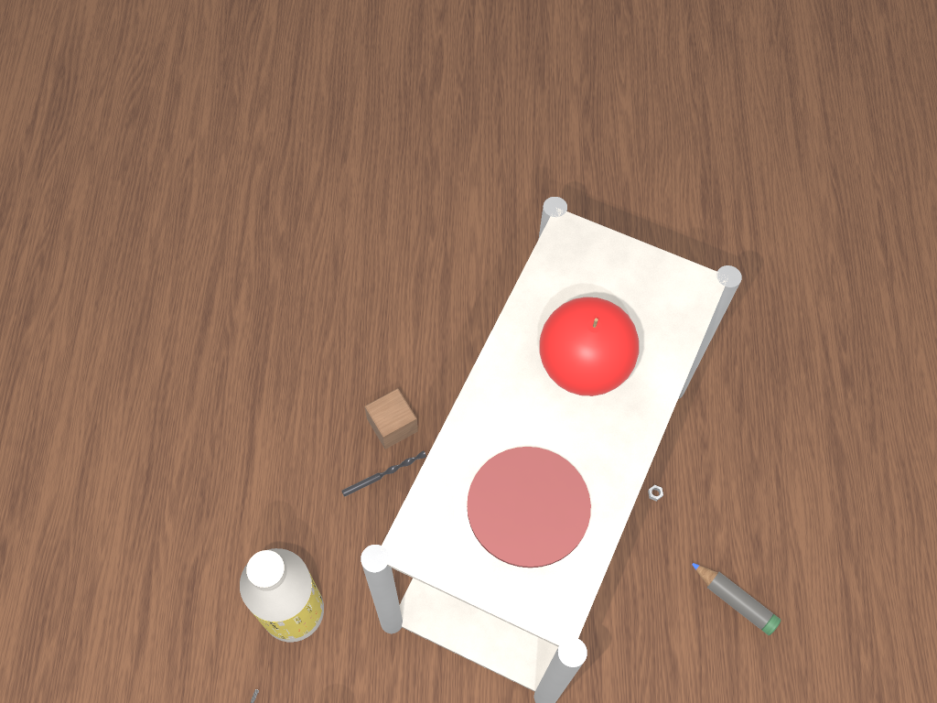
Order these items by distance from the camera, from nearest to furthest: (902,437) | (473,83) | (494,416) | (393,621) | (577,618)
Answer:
(577,618) → (494,416) → (393,621) → (902,437) → (473,83)

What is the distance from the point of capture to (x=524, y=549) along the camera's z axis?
2.554 feet

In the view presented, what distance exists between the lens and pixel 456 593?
2.521 ft

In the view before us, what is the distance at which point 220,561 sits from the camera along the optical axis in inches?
40.10

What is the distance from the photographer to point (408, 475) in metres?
1.058

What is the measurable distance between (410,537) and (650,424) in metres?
0.204

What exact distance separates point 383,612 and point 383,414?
212 millimetres

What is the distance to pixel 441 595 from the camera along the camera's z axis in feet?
3.291

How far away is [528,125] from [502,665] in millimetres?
609

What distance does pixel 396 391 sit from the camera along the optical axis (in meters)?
1.055

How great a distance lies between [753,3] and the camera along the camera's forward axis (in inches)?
52.07

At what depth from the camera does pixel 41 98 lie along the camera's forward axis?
49.04 inches

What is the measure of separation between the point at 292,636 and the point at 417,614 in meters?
0.116

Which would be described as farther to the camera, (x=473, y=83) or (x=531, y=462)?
(x=473, y=83)

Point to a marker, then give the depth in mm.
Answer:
(738, 600), 992 mm

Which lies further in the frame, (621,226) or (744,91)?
(744,91)

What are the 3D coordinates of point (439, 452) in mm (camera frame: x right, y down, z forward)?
(-22, 77, 813)

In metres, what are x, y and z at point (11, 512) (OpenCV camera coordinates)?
(-0.443, 0.156, 1.036)
